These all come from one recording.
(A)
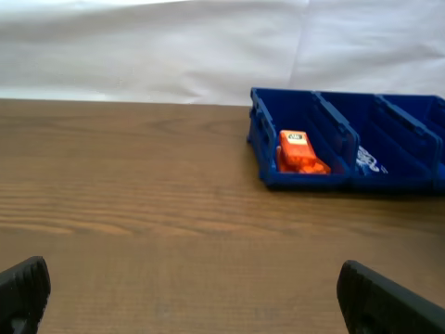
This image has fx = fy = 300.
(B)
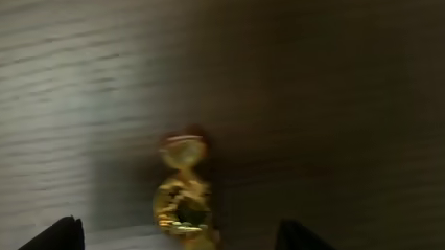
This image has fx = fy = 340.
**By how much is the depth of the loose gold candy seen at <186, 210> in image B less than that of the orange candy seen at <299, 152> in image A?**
26.5 centimeters.

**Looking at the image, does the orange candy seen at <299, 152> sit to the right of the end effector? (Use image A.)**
Yes.

